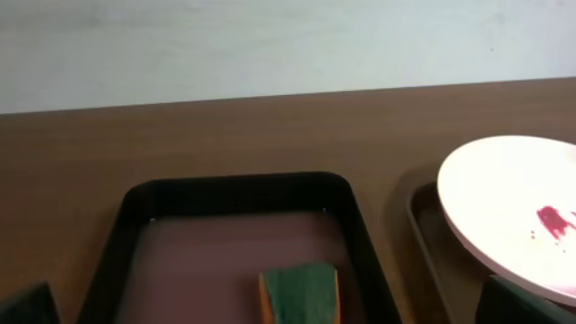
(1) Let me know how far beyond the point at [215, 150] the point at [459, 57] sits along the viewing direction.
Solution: 5.8 inches
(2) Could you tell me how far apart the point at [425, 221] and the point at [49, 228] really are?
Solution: 13.2 inches
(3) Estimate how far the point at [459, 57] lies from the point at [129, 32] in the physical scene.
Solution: 18.6 inches
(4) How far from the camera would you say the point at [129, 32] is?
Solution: 21.5 inches
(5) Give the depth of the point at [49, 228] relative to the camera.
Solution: 14.9 inches
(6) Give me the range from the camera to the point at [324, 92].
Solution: 25.1 inches
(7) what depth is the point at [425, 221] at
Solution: 15.1 inches
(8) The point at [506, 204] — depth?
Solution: 14.9 inches
